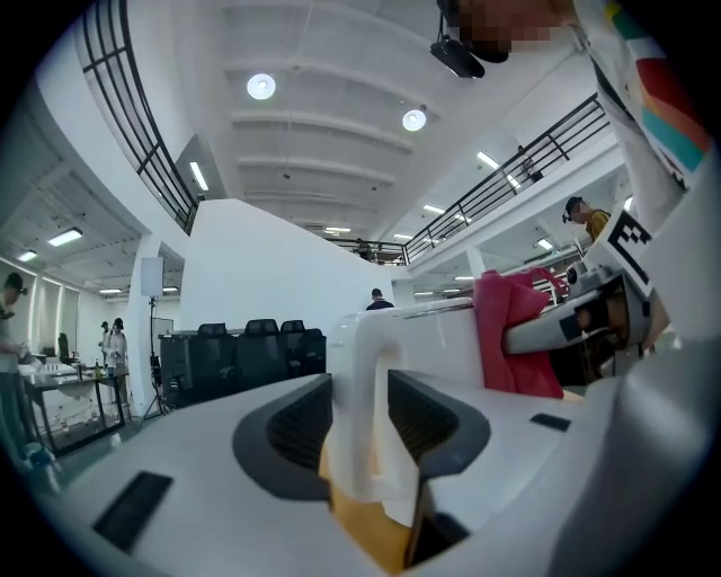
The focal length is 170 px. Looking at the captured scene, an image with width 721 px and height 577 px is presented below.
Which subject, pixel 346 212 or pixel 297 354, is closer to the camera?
pixel 297 354

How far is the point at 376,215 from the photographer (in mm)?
8074

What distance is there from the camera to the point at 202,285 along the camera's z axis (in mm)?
2227

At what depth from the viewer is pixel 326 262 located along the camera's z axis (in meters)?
3.206

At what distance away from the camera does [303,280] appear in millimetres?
2957

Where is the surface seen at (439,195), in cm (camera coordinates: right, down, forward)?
(339.0, -400.4, 632.6)

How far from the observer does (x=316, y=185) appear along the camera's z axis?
5.752 metres

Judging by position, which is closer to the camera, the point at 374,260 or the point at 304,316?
the point at 304,316

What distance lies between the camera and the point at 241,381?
1360 millimetres

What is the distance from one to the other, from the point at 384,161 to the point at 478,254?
177.99 inches

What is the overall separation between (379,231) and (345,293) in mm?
6385

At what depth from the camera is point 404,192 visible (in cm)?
623.0

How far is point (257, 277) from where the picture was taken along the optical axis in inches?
103.89

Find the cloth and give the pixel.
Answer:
(492, 330)

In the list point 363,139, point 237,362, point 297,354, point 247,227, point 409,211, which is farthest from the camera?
point 409,211

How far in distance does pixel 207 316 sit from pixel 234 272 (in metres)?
0.852

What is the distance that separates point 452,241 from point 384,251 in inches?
117.35

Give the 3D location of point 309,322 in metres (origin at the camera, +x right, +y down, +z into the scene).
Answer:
(-0.874, 0.575, 2.835)
